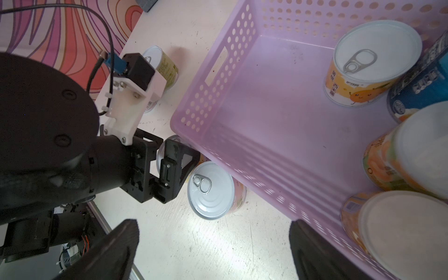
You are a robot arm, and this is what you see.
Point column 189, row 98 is 3 inches above the tabletop.
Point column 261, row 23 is 1 inch above the tabletop.
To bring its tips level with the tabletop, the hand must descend 7 inches.
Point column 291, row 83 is 0 inches above the tabletop.
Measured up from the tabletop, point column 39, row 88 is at 10 inches.
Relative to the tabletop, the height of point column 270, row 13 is 2 inches.
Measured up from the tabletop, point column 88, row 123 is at 9 inches.
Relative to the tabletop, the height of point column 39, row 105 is 10 inches.
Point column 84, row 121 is 9 inches above the tabletop.
